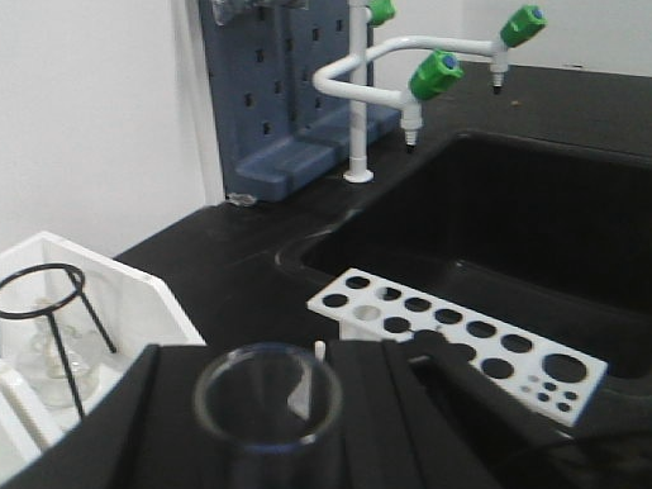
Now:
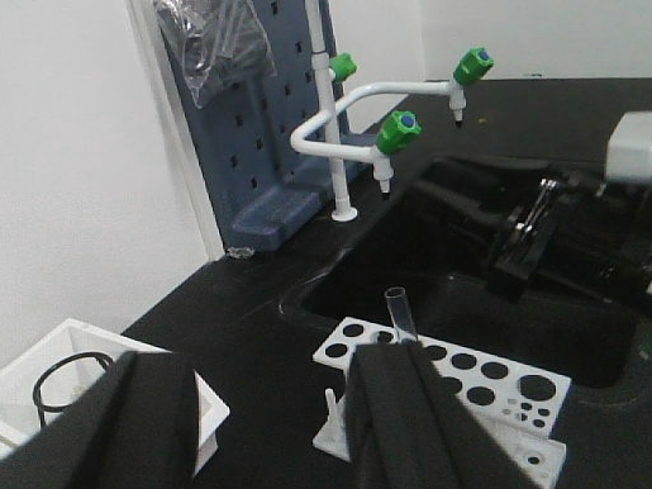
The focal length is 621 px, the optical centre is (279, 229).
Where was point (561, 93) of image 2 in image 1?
[603, 86]
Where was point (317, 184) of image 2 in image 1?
[333, 140]
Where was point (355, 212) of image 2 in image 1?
[370, 174]
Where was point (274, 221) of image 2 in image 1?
[282, 169]
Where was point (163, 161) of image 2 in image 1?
[172, 84]
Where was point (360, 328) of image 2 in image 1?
[365, 281]
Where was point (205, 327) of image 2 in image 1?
[193, 268]
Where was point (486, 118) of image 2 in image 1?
[520, 101]
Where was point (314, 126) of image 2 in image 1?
[341, 68]
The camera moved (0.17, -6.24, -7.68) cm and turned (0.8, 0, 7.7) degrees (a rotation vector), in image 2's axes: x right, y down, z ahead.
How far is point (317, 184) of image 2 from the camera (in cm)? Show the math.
In image 1: (333, 140)
Lens distortion: small
With the camera's turn undone = (333, 140) rotated by (-0.8, 0, -7.7) degrees = (321, 142)
Disparity in y = 142 - 184 = -42 px
Pixels from centre = 142 - 229 = -87 px
Depth = (focal length * move down - pixels from centre * move ahead) / disparity = (621 * (-6.24) - (-87) * (-7.68)) / (-42) = (-3875.04 - 668.16) / (-42) = -4543.2 / (-42) = 108.2 cm
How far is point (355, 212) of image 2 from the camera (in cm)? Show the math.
In image 1: (370, 174)
Lens distortion: small
With the camera's turn undone = (370, 174) rotated by (-0.8, 0, -7.7) degrees = (362, 171)
Disparity in y = 171 - 212 = -41 px
Pixels from centre = 171 - 229 = -58 px
Depth = (focal length * move down - pixels from centre * move ahead) / disparity = (621 * (-6.24) - (-58) * (-7.68)) / (-41) = (-3875.04 - 445.44) / (-41) = -4320.48 / (-41) = 105.4 cm
